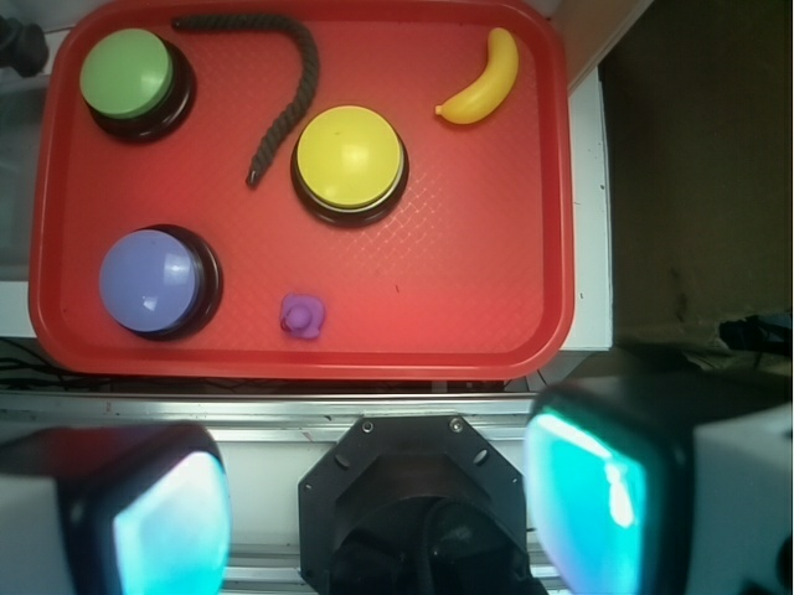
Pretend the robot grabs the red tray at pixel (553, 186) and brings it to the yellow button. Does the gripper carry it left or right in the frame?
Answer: Left
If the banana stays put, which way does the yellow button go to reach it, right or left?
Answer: Right
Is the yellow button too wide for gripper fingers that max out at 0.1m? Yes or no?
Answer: No
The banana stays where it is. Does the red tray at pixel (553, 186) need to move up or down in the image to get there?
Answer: Up
